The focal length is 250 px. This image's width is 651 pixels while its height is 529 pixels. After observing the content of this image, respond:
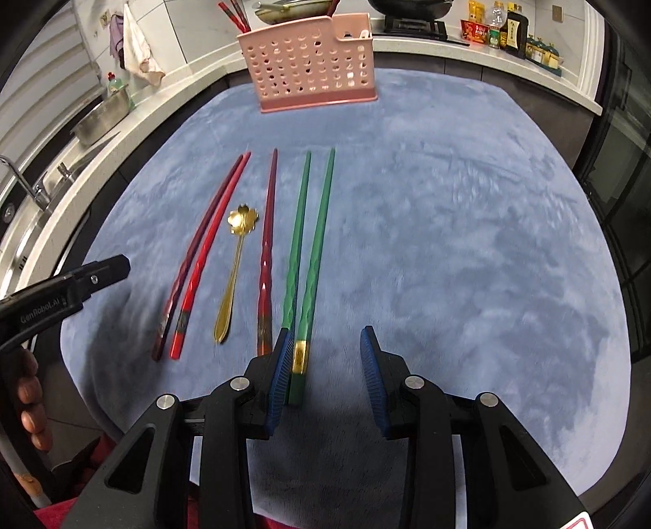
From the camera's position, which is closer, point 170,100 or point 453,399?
point 453,399

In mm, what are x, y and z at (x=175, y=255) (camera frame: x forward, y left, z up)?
(210, 145, 17)

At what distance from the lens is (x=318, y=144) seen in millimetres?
258

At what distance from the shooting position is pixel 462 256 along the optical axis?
0.165 metres

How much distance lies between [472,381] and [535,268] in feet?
0.348

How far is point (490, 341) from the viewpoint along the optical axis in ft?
0.433

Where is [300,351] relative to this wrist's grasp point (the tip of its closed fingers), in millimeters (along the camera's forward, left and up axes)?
(18, 18, -11)

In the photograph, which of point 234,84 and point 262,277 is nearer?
point 262,277

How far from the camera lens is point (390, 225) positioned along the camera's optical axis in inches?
7.39

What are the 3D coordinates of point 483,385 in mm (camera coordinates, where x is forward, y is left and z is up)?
(119, -94, -68)

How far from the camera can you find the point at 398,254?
0.174 m

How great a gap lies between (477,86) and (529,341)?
513 millimetres

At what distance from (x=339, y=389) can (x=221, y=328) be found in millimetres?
91

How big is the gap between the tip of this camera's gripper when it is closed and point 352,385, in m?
0.032

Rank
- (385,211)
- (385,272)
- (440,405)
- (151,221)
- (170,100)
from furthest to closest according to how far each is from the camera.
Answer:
(170,100)
(151,221)
(385,211)
(385,272)
(440,405)

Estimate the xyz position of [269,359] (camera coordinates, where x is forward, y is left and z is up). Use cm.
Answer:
(9.4, 2.3, -3.4)

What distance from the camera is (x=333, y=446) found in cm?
11.9

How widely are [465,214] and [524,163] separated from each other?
145 millimetres

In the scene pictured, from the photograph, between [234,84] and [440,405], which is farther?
[234,84]

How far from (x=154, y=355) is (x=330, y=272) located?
0.518ft

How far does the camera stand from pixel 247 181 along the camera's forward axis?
244 mm

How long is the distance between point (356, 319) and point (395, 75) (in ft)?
1.591

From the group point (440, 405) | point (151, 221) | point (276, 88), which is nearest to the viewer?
point (440, 405)

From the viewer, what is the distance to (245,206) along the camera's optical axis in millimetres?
208

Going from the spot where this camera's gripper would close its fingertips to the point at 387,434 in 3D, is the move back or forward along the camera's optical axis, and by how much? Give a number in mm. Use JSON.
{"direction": "back", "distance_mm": 64}

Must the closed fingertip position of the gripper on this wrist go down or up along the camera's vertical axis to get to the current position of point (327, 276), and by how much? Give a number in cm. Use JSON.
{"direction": "up", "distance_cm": 3.5}

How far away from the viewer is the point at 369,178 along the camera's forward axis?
217 millimetres
